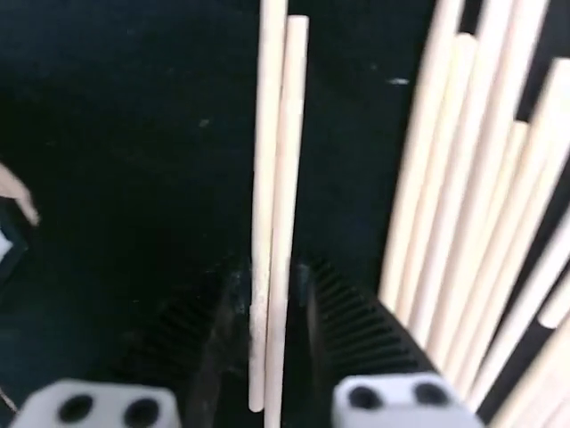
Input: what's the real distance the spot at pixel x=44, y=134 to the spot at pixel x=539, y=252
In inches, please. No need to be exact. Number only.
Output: 6
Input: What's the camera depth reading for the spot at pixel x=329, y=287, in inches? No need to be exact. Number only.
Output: 4
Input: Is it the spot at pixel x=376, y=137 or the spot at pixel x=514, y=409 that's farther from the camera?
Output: spot at pixel x=514, y=409
